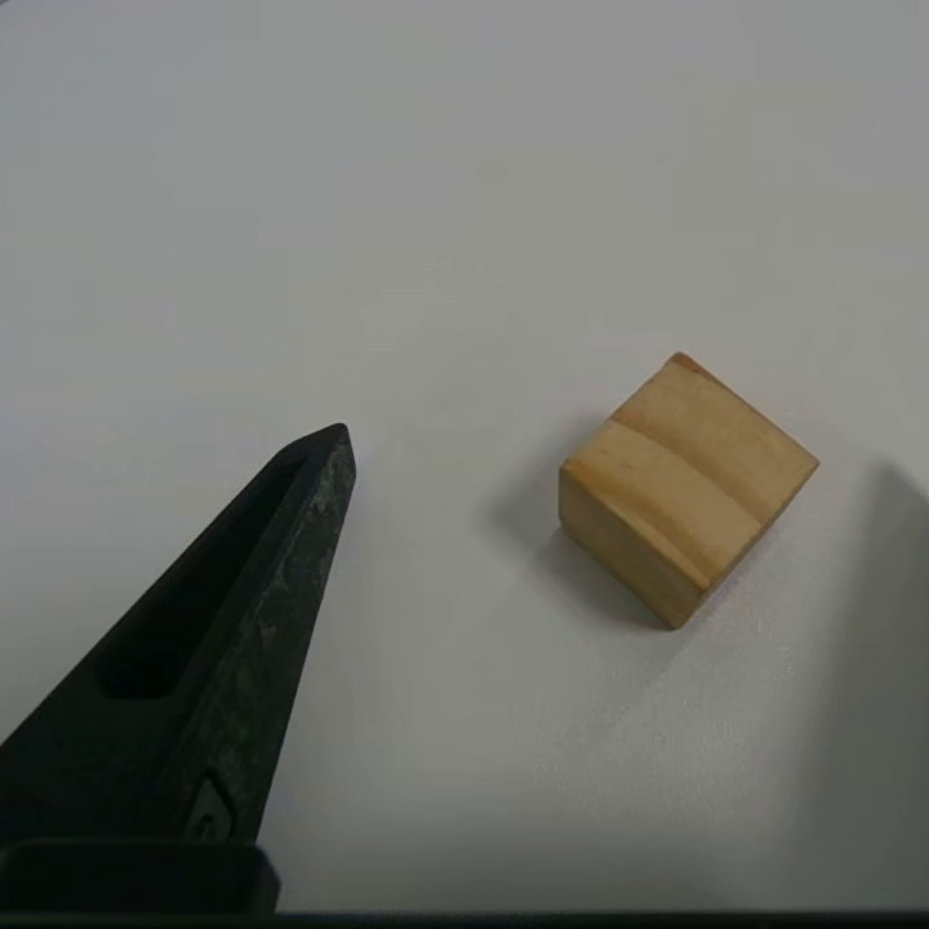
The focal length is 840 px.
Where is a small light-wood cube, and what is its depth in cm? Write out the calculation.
Pixel: (688, 472)
Opposite edges: (606, 422), (748, 547)
Size in pixels = √((748 − 606)² + (547 − 422)²) = 189 px
Actual size ≈ 2.5 cm
Distance = focal length × actual size / size in pixels = 840 × 2.5 / 189 = 11.1 cm
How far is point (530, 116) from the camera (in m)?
0.167
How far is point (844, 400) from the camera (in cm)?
14.5
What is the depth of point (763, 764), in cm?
12.2
